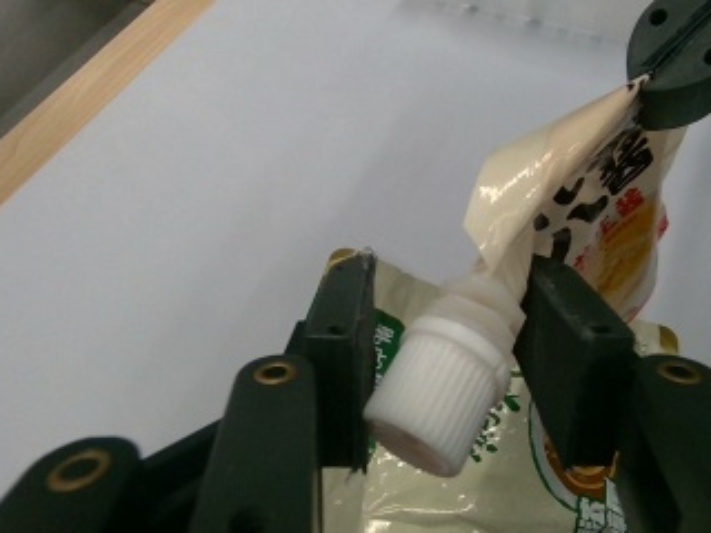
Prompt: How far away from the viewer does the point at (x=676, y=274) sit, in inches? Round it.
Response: 9 in

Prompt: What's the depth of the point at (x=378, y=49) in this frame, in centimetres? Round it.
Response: 36 cm

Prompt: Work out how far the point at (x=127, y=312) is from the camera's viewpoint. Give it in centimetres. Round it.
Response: 29 cm

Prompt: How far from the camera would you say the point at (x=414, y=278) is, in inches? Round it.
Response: 10 in

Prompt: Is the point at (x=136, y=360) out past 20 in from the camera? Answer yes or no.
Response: No

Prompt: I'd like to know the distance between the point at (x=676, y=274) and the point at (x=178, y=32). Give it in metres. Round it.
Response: 0.45 m

